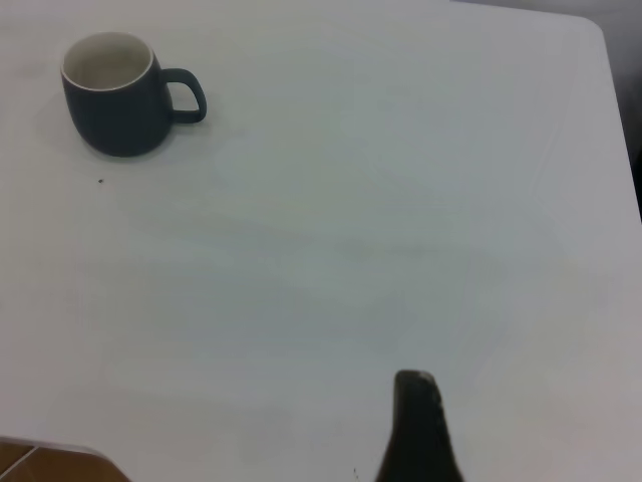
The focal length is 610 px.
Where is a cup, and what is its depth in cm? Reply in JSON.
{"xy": [121, 94], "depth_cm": 53.8}
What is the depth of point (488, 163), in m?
0.62
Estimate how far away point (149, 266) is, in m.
0.55
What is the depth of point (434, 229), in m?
0.57
